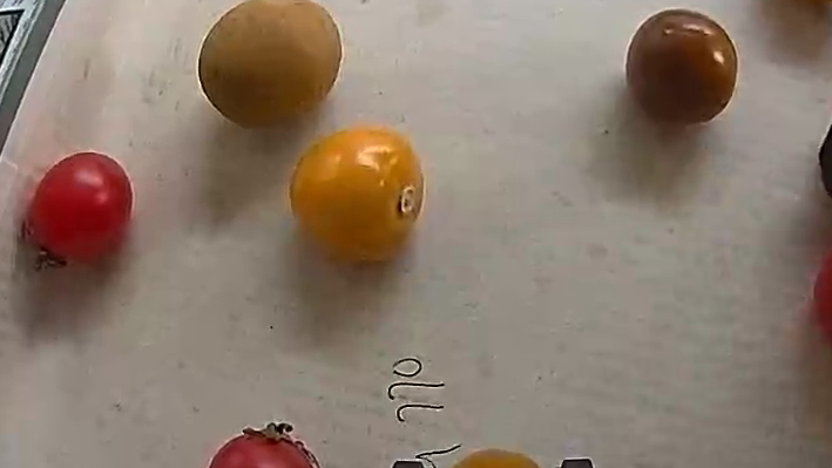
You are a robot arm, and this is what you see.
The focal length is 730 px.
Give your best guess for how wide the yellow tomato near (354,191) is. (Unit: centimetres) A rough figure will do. The width of the yellow tomato near (354,191) is 2 cm.
